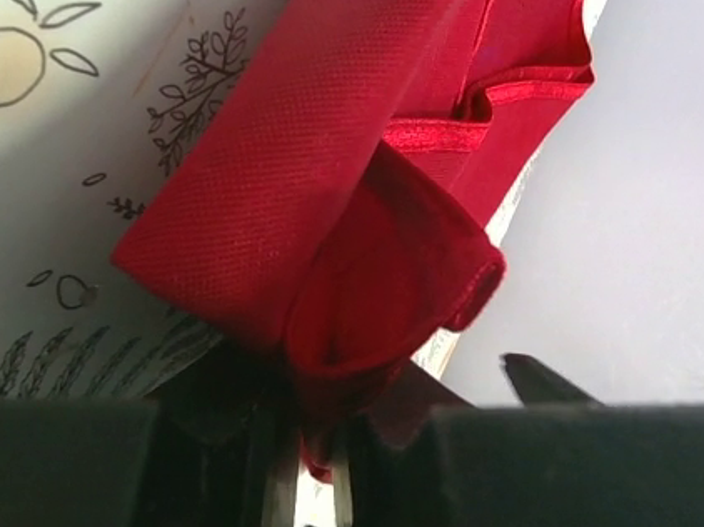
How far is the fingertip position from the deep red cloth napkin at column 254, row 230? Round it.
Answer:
approximately 7 cm
